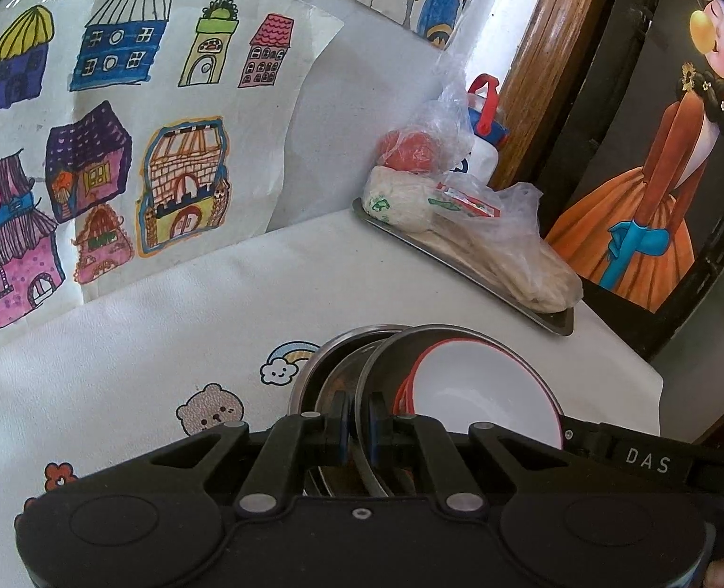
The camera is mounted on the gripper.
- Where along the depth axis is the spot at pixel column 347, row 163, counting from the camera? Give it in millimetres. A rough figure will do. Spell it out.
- Three hundred eighty-seven millimetres
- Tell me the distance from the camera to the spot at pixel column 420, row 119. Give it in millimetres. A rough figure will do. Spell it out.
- Four hundred six millimetres
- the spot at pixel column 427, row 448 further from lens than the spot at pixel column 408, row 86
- Nope
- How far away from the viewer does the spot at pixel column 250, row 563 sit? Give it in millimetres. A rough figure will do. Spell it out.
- Forty millimetres
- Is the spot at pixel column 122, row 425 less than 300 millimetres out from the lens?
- Yep
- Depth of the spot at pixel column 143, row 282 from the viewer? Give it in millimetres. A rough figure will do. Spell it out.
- Two hundred thirty-four millimetres
